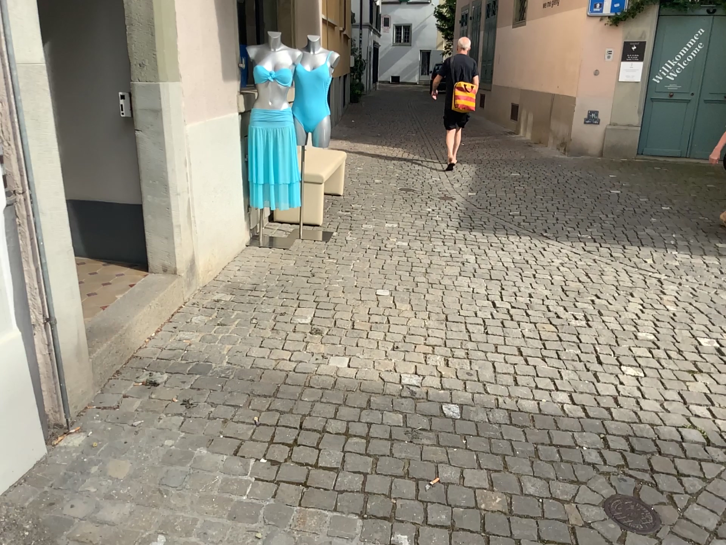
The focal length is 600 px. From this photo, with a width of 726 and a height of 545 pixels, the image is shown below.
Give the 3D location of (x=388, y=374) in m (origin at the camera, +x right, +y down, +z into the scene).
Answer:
(0.15, 0.50, 2.94)

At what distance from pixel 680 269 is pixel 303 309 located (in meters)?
3.22

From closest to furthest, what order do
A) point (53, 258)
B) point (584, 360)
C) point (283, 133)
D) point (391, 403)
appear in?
1. point (53, 258)
2. point (391, 403)
3. point (584, 360)
4. point (283, 133)

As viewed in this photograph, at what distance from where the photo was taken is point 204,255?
3824 millimetres

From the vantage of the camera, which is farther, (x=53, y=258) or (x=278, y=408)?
(x=278, y=408)

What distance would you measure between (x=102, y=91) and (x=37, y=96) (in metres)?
1.47

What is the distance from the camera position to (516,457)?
2.39 metres

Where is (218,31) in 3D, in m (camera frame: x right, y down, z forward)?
(-0.89, -1.55, 3.88)

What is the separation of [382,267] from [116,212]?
1.87 metres

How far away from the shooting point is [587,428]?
260 cm

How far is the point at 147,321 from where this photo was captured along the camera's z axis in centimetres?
311

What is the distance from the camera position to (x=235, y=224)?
14.4ft

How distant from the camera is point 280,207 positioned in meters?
4.69

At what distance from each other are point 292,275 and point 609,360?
207 cm

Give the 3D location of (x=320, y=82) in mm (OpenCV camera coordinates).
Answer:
(-293, -1527, 4836)

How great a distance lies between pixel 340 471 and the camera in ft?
7.31

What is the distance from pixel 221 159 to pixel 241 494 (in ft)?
8.35

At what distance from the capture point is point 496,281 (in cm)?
431

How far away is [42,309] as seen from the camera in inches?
85.5

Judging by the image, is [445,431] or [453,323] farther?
[453,323]

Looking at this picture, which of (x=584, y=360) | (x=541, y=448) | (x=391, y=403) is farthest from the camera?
(x=584, y=360)

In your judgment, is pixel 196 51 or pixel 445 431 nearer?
pixel 445 431

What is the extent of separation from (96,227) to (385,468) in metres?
2.50
